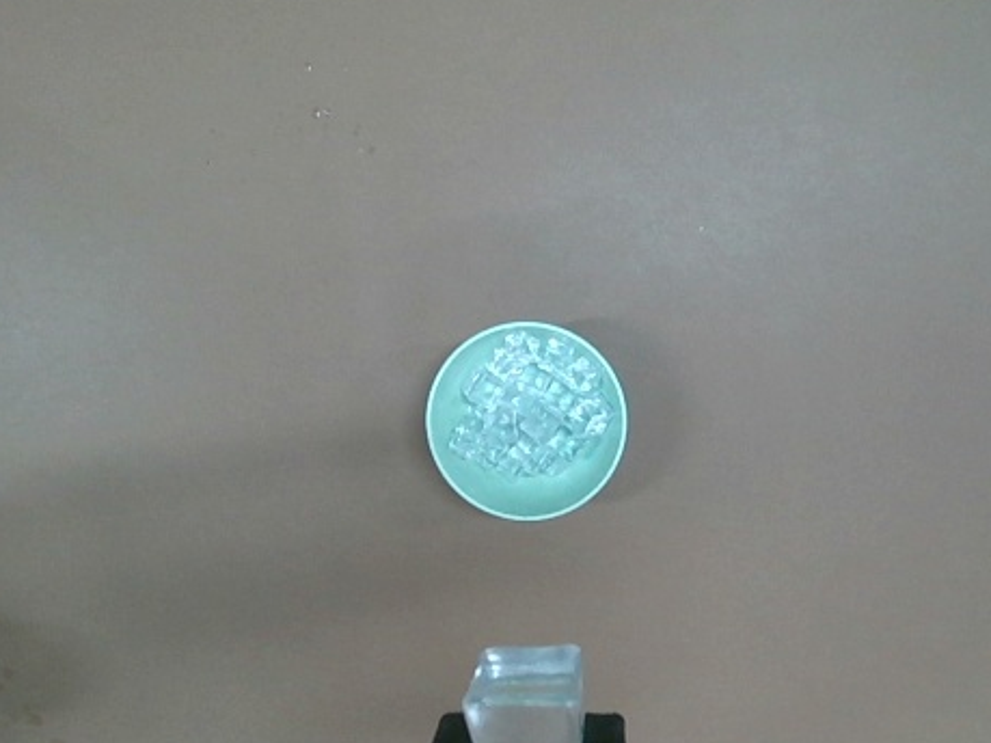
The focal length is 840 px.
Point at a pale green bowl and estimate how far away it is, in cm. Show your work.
Position in the image: (530, 495)
Endpoints: (426, 421), (627, 421)
Span in pixels = 627 - 426 = 201 px
Actual span ≈ 13.5 cm
Depth = focal length * actual span / span in pixels = 840 * 13.5 / 201 = 56.4 cm
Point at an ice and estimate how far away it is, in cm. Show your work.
Position in the image: (525, 698)
Endpoints: (471, 732), (581, 732)
Span in pixels = 581 - 471 = 110 px
Actual span ≈ 1.9 cm
Depth = focal length * actual span / span in pixels = 840 * 1.9 / 110 = 14.5 cm
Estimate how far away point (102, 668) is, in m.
0.64
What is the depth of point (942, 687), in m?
0.65
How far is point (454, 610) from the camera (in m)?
0.64
